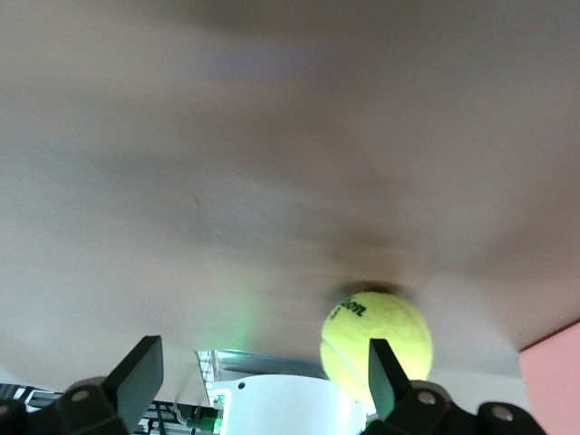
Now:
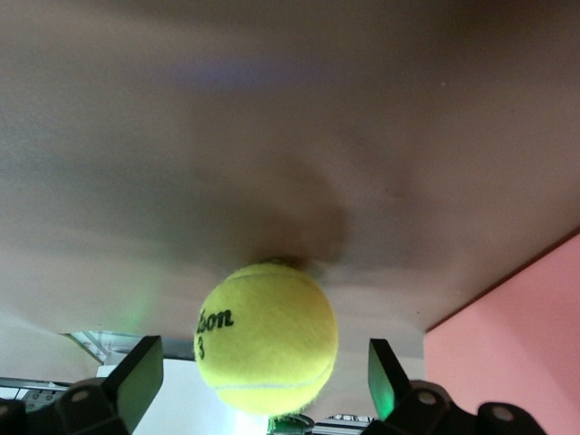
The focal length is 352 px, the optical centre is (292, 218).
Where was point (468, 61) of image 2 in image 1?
out of view
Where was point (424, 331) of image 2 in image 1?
[519, 350]
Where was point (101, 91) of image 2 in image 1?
[378, 185]
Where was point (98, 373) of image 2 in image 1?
[211, 388]
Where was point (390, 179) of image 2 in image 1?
[542, 237]
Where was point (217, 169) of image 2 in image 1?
[424, 230]
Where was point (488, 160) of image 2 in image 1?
out of view
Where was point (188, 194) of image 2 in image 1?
[392, 245]
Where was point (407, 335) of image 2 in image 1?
[501, 354]
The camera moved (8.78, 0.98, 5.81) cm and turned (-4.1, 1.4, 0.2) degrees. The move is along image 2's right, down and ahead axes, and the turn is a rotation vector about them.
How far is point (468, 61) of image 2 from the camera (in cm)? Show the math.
Match in image 1: out of view, so can't triangulate
Depth ~ 8.4 cm
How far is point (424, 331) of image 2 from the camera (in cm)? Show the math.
Match in image 1: (519, 350)
Lens distortion: small
With the camera's turn undone = (519, 350) rotated by (4.1, -1.4, -0.2) degrees = (502, 319)
Shift in x = 502 - 424 = 78 px
Pixels from centre = 502 - 292 = 210 px
Depth = (focal length * move right - pixels from centre * move ahead) / shift = (352 * 8.78 - 210 * 5.81) / 78 = (3090.56 - 1220.1) / 78 = 1870.46 / 78 = 24.0 cm
